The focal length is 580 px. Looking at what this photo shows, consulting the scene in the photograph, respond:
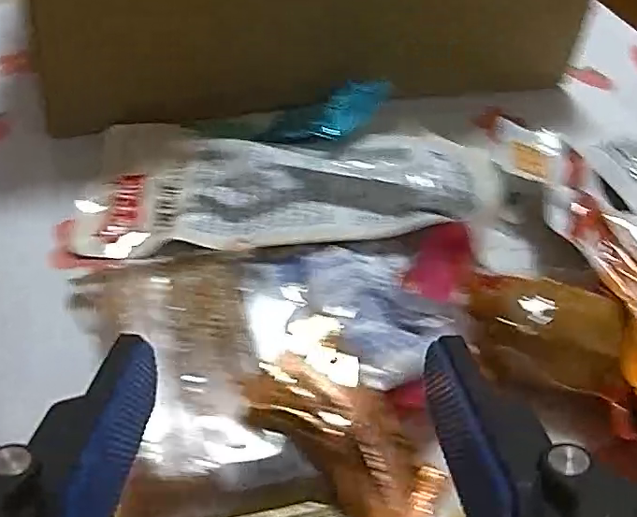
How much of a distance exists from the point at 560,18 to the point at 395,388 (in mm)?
239

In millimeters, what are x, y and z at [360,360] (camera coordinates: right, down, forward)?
(13, 31, 170)

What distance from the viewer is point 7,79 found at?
27.6 cm

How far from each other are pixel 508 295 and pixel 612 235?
7.9 centimetres

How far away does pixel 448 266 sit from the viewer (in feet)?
0.625

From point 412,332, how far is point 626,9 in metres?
1.589

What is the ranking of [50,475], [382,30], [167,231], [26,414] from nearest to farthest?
[50,475], [26,414], [167,231], [382,30]

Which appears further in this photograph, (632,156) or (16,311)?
(632,156)

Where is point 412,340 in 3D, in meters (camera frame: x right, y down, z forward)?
(0.029, 0.025, 0.174)

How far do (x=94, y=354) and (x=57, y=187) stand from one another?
0.285ft

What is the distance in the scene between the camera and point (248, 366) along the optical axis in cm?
15.6

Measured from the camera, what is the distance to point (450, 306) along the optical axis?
0.180 meters

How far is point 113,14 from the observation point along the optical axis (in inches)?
8.19

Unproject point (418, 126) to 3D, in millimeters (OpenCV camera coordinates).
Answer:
(50, -65, 279)

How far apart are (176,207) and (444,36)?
0.526ft

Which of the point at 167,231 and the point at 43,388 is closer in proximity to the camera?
the point at 43,388

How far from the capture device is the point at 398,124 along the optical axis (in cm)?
27.9

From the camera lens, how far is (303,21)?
24.0 cm

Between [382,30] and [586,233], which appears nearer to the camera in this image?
[586,233]

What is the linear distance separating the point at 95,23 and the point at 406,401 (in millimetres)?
185

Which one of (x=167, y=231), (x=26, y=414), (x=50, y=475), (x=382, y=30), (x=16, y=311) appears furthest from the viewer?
(x=382, y=30)

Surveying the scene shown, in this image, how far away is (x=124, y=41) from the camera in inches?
8.64

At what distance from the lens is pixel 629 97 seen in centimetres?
33.7
